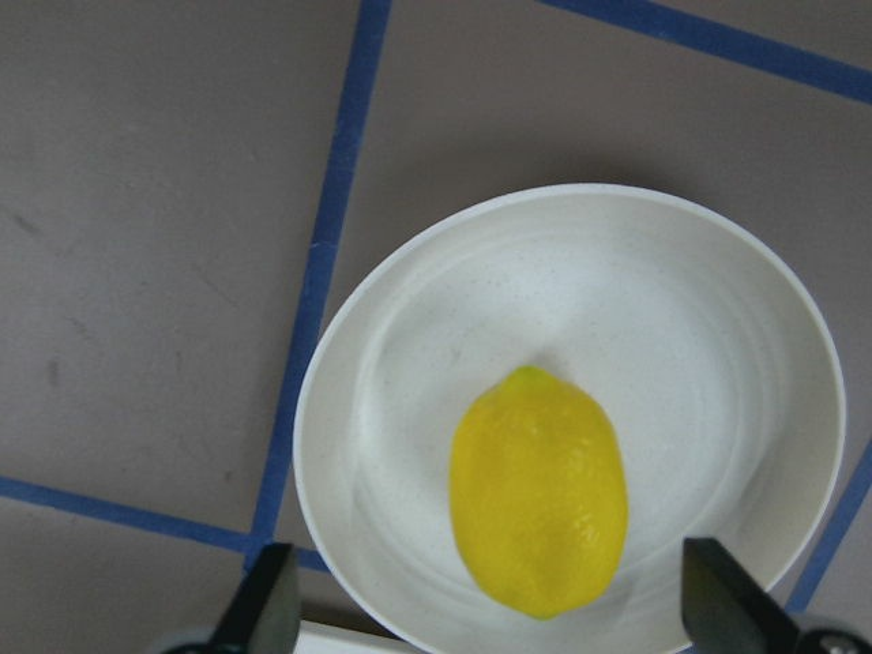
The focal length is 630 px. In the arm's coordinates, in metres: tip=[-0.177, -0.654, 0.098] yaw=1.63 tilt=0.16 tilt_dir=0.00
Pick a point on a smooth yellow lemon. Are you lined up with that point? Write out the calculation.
Smooth yellow lemon: pixel (538, 491)
Going straight down, the gripper lands at: (478, 480)
Error right in the image ≈ 0.018 m
Error up in the image ≈ 0.000 m
Image right, in the arm's axes = (cos(yaw), sin(yaw)) = (cos(1.63), sin(1.63)) = (-0.059, 0.998)
Image up, in the arm's axes = (-sin(yaw), cos(yaw)) = (-0.998, -0.059)
Move = error right × image right + error up × image up = 0.018 × (-0.059, 0.998) + 0.000 × (-0.998, -0.059) = (-0.001, 0.018) m
Target = tip + move = (-0.177, -0.654) + (-0.001, 0.018) = (-0.178, -0.636) m
Length of the move = √((-0.001)² + 0.018²) = 0.018 m
Lined up (within 0.02 m)? 0.018 < 0.02, so yes
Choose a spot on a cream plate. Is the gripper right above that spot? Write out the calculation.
Cream plate: pixel (408, 410)
Going straight down, the gripper lands at: (478, 480)
Error right in the image ≈ -0.025 m
Error up in the image ≈ 0.003 m
Image right, in the arm's axes = (cos(yaw), sin(yaw)) = (cos(1.63), sin(1.63)) = (-0.059, 0.998)
Image up, in the arm's axes = (-sin(yaw), cos(yaw)) = (-0.998, -0.059)
Move = error right × image right + error up × image up = -0.025 × (-0.059, 0.998) + 0.003 × (-0.998, -0.059) = (-0.002, -0.025) m
Target = tip + move = (-0.177, -0.654) + (-0.002, -0.025) = (-0.179, -0.679) m
Length of the move = √((-0.002)² + (-0.025)²) = 0.025 m
Lined up (within 0.02 m)? 0.025 ≥ 0.02, so no
